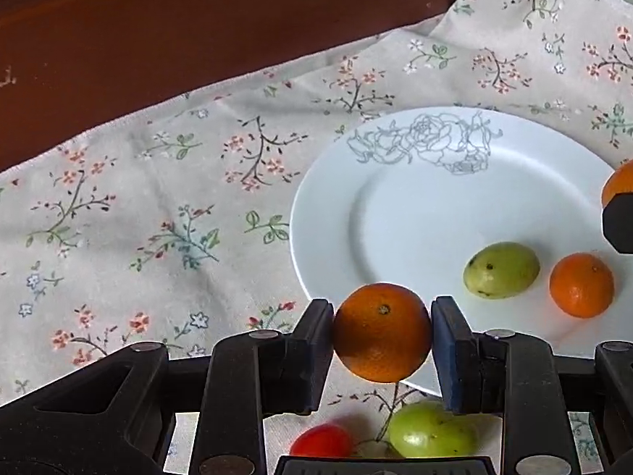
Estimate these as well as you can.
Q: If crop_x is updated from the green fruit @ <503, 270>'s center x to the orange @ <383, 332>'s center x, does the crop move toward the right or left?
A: Left
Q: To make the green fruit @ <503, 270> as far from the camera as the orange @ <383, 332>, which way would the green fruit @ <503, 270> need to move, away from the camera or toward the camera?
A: Toward the camera
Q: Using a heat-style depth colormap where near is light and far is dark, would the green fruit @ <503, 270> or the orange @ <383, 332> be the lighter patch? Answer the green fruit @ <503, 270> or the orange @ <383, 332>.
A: The orange
